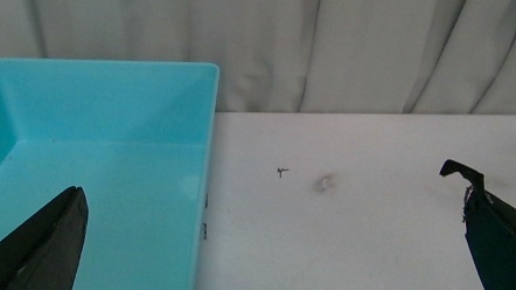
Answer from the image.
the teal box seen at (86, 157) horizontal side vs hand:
left
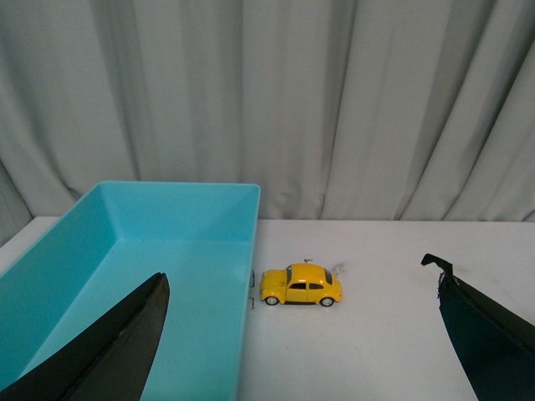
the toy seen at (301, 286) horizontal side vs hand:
right
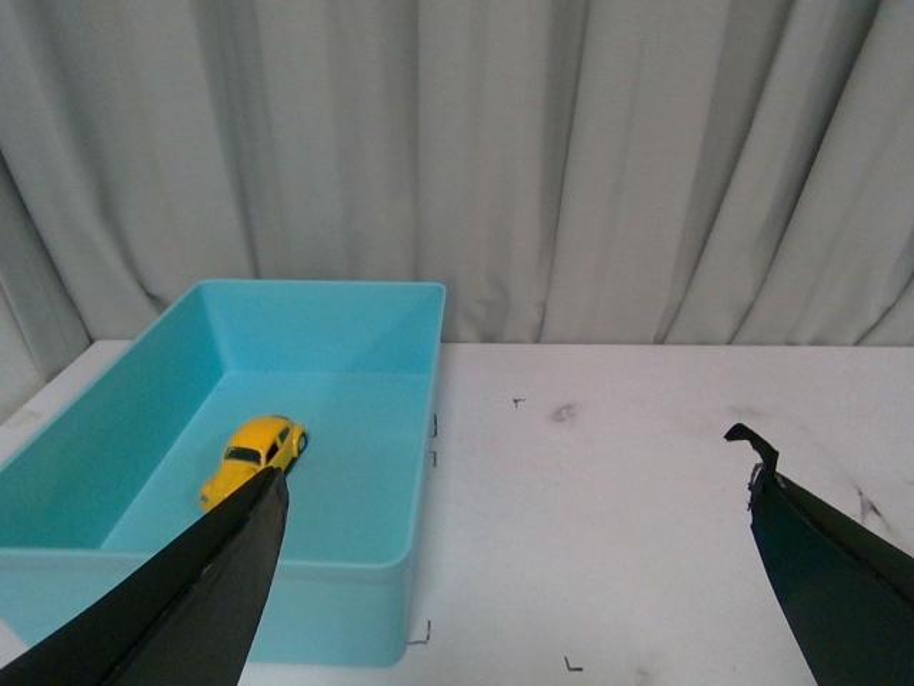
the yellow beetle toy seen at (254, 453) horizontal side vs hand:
left
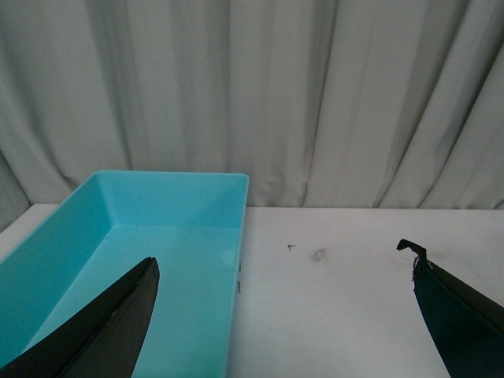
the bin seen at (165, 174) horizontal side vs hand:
left
